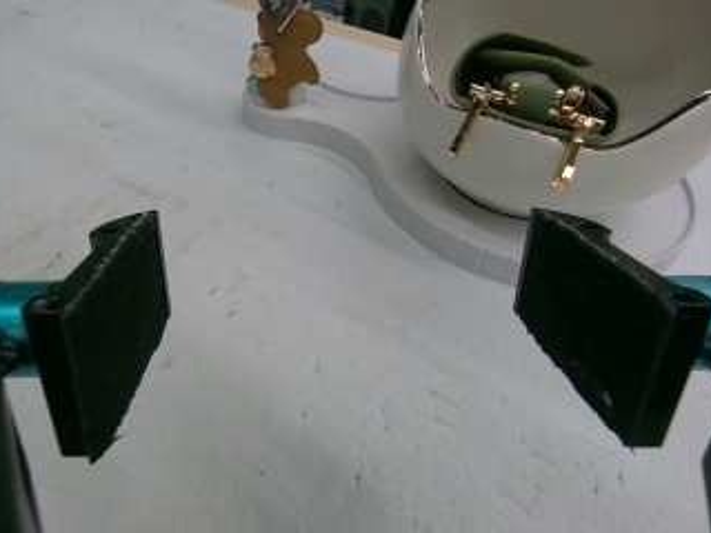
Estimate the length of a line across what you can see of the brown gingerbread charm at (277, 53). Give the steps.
Actual span ≈ 3.1 cm
Opposite edges: (254, 51), (309, 56)
Span in the image = √((309 - 254)² + (56 - 51)²) = 55 px
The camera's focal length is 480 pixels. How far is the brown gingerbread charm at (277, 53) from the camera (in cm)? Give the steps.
Depth = focal length · actual span / span in the image = 480 · 3.1 / 55 = 27.1 cm
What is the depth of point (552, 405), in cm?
17.1
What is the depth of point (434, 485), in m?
0.150
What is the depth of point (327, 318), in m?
0.194
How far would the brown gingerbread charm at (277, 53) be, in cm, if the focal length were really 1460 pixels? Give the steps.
Depth = focal length · actual span / span in the image = 1460 · 3.1 / 55 = 82.3 cm
